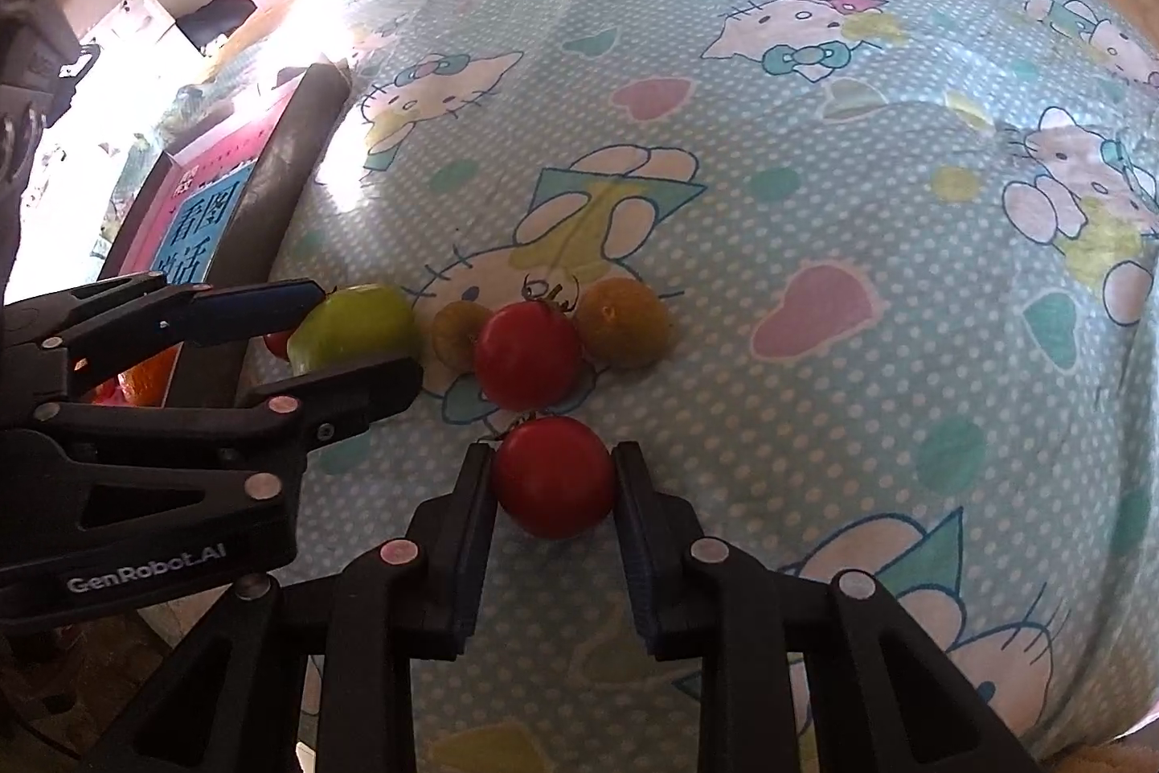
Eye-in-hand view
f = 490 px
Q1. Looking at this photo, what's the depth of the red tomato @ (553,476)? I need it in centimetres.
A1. Roughly 10.2 centimetres.

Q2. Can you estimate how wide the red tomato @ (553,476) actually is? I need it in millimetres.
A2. Roughly 27 millimetres.

